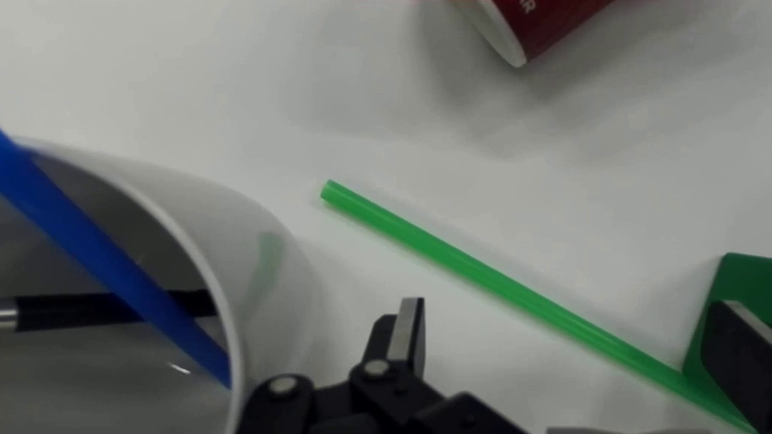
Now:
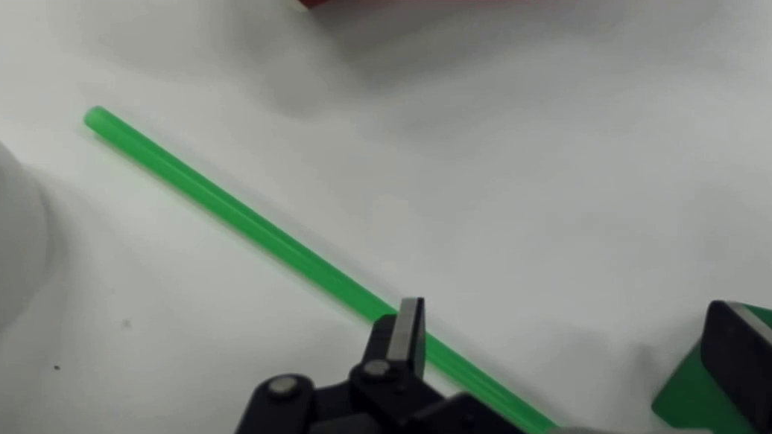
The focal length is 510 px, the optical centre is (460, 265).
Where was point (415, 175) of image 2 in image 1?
[615, 200]
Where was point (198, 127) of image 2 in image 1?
[416, 181]
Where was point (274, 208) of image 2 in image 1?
[490, 246]
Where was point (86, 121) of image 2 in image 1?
[321, 193]
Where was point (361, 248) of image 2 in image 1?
[571, 273]
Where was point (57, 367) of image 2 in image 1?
hidden
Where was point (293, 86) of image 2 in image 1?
[498, 133]
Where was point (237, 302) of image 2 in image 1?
[465, 334]
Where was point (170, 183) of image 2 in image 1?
[399, 235]
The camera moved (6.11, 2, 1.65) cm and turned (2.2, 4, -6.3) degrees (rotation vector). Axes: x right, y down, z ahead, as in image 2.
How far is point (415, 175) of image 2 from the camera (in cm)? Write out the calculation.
Match in image 1: (615, 200)
Lens distortion: small
Without the rotation = (615, 200) rotated by (-2.2, -4, 6.3) degrees = (581, 236)
Disparity in x = 581 - 415 = 166 px
Pixels from centre = 581 - 460 = 121 px
Depth = (focal length * move right - pixels from centre * move ahead) / disparity = (510 * 6.11 - 121 * 1.65) / 166 = (3116.1 - 199.65) / 166 = 2916.45 / 166 = 17.6 cm
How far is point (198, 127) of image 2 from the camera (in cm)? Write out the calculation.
Match in image 1: (416, 181)
Lens distortion: small
Without the rotation = (416, 181) rotated by (-2.2, -4, 6.3) degrees = (389, 194)
Disparity in x = 389 - 198 = 191 px
Pixels from centre = 389 - 460 = -71 px
Depth = (focal length * move right - pixels from centre * move ahead) / disparity = (510 * 6.11 - (-71) * 1.65) / 191 = (3116.1 - (-117.15)) / 191 = 3233.25 / 191 = 16.9 cm
